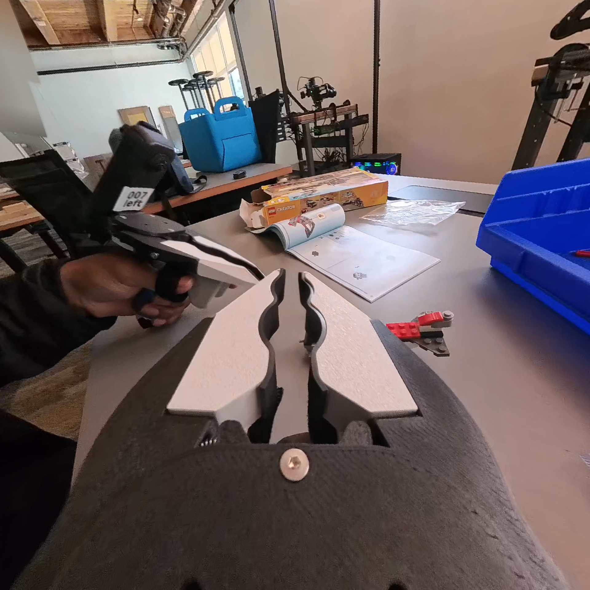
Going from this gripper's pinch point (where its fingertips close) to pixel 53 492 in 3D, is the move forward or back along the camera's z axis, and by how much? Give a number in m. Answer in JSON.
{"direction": "forward", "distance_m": 0.082}

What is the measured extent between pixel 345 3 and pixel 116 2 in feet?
16.008

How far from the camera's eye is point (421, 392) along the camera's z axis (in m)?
0.070

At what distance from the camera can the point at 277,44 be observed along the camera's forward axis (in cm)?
219.1

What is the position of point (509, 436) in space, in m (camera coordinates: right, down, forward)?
(0.134, 0.088, 0.155)

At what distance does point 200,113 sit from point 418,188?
152.0 centimetres

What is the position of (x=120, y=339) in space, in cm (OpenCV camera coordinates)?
(-21.2, 5.4, 30.2)

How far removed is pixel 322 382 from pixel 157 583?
48mm

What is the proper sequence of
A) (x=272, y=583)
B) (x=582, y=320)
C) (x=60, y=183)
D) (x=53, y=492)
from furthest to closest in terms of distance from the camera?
(x=60, y=183), (x=53, y=492), (x=582, y=320), (x=272, y=583)

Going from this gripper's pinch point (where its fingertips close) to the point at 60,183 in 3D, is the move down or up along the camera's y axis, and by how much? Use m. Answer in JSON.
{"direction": "up", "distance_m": 0.484}

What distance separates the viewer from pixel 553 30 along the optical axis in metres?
1.162

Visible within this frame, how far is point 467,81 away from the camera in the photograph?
2.067 m

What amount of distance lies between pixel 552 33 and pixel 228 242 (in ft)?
6.190

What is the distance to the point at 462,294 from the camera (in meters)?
0.266

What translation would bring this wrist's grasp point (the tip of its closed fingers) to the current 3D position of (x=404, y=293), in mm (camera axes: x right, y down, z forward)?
(127, 13, 131)

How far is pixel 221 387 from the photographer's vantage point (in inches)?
2.74

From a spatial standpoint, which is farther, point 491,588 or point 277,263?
point 277,263

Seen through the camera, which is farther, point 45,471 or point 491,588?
point 45,471

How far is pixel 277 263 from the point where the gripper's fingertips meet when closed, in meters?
0.243

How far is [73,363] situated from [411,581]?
195.4cm

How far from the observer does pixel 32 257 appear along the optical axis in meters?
3.300

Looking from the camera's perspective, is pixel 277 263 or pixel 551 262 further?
pixel 277 263

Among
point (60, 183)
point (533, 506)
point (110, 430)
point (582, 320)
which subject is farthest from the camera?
point (60, 183)

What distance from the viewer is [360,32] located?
8.480 feet

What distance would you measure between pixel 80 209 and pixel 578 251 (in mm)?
1712

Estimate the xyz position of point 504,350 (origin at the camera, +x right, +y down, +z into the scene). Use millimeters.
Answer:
(173, 46, 204)

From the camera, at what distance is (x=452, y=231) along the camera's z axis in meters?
0.384
